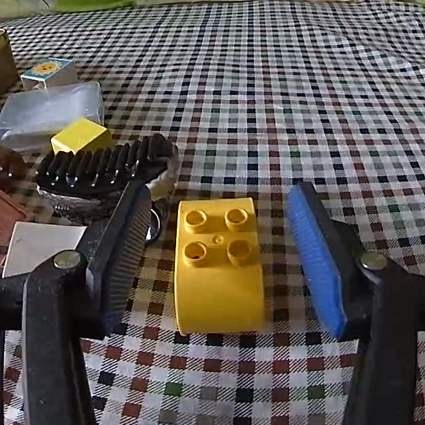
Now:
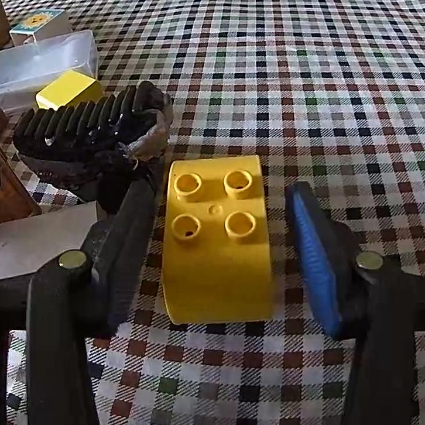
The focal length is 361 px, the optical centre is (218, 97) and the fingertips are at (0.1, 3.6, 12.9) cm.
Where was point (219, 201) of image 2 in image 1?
[221, 233]
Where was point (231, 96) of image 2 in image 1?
[225, 149]
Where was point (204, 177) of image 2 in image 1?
[208, 213]
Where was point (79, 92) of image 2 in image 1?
[92, 138]
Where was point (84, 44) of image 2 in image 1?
[93, 94]
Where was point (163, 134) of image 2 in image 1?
[171, 178]
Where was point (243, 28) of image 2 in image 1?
[235, 87]
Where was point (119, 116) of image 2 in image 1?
[135, 161]
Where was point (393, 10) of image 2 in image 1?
[372, 71]
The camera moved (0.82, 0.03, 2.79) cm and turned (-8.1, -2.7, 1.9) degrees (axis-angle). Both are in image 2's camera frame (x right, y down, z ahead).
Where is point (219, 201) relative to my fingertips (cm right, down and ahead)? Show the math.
In image 1: (221, 233)
Lens distortion: too large to triangulate
Depth ≈ 10.5 cm
Right of the camera = (x - centre x) × depth / focal length = (219 - 218) × 10.5 / 361 = 0.0 cm
Down from the camera = (y - centre y) × depth / focal length = (201 - 97) × 10.5 / 361 = 3.0 cm
From the fingertips = (right, down, depth) - fingertips = (0.0, 3.0, 10.5) - (0.1, 3.6, 12.9) = (-0.1, -0.6, -2.4) cm
Would closing now pinch that exact spot? maybe
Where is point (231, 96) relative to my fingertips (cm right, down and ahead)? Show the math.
In image 1: (225, 149)
Lens distortion: too large to triangulate
Depth ≈ 20.7 cm
Right of the camera = (x - centre x) × depth / focal length = (231 - 218) × 20.7 / 361 = 0.7 cm
Down from the camera = (y - centre y) × depth / focal length = (96 - 97) × 20.7 / 361 = -0.1 cm
From the fingertips = (right, down, depth) - fingertips = (0.7, -0.1, 20.7) - (0.1, 3.6, 12.9) = (0.6, -3.7, 7.8) cm
Would closing now pinch that exact spot? no
